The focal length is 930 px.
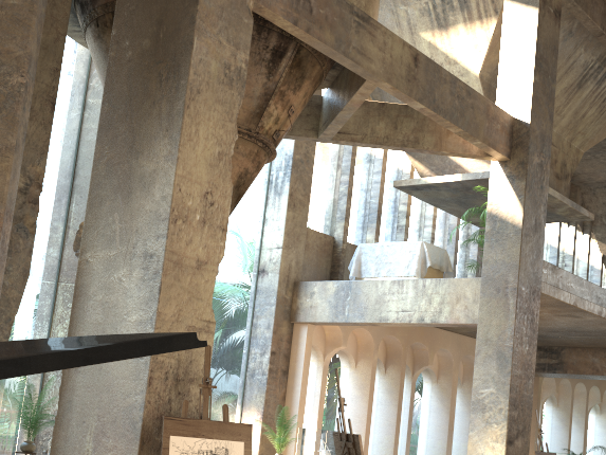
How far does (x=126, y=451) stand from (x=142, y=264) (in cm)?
146

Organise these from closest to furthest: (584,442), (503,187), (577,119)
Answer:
1. (503,187)
2. (577,119)
3. (584,442)

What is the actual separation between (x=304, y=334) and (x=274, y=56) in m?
6.30

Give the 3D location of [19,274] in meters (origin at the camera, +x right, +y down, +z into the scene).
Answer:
(-3.06, 0.53, 10.39)

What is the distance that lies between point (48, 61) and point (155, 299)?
15.2 feet

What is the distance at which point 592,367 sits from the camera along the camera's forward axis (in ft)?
63.7

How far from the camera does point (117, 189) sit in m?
7.90

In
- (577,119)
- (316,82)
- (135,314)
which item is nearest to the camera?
(135,314)

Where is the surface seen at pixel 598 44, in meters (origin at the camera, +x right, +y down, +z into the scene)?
(5.53, -3.42, 17.30)

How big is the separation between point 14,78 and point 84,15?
3.53 metres

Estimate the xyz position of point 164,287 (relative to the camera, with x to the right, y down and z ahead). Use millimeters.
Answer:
(-1065, 468, 7299)

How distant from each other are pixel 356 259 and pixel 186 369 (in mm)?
8996

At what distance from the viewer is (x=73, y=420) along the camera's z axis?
7590 mm

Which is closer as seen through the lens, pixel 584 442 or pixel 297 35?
pixel 297 35

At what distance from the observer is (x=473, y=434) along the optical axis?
42.0 feet

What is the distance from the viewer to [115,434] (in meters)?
7.22

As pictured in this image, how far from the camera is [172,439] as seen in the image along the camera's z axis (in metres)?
6.84

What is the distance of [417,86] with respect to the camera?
11.7 m

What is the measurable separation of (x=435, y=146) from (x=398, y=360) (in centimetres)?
593

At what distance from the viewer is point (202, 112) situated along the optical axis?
772 cm

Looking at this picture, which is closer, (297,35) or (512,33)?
(297,35)

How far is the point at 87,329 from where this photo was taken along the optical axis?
7743mm
